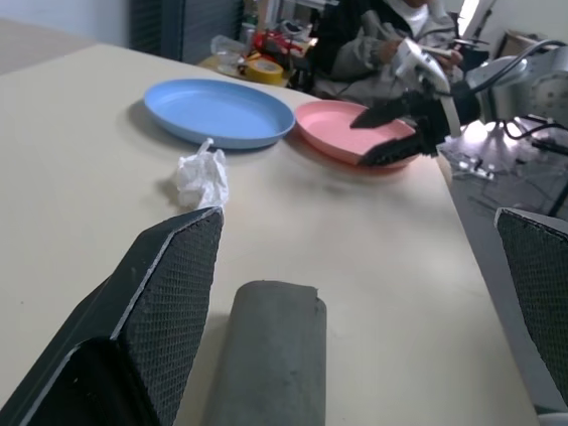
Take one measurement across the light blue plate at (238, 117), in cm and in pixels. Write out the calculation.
Physical span ≈ 18.2 cm
Endpoints: (145, 99), (291, 128)
Span in pixels = √((291 − 145)² + (128 − 99)²) = 149 px
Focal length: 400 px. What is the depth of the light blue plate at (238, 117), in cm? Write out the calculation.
Depth = focal length × physical span ÷ span in pixels = 400 × 18.2 ÷ 149 = 48.9 cm
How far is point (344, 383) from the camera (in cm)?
24.3
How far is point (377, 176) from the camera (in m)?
0.501
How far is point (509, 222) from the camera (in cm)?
9.7
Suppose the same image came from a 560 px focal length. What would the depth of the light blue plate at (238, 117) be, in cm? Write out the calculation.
Depth = focal length × physical span ÷ span in pixels = 560 × 18.2 ÷ 149 = 68.4 cm
